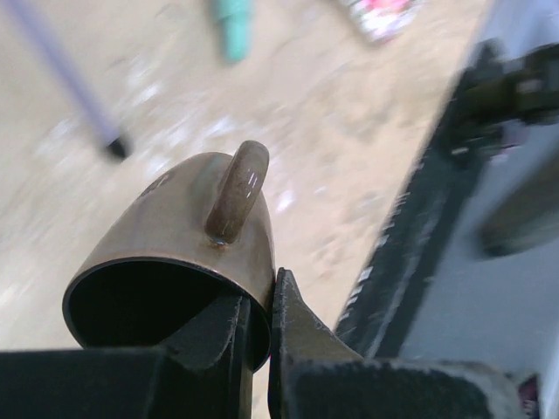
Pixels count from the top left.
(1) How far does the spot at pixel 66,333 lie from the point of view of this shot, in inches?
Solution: 12.2 in
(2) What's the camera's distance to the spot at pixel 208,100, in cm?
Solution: 35.9 cm
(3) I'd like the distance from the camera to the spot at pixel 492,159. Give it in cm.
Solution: 56.8 cm
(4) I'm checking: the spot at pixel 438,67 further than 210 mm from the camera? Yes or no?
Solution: yes
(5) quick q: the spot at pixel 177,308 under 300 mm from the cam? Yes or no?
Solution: yes
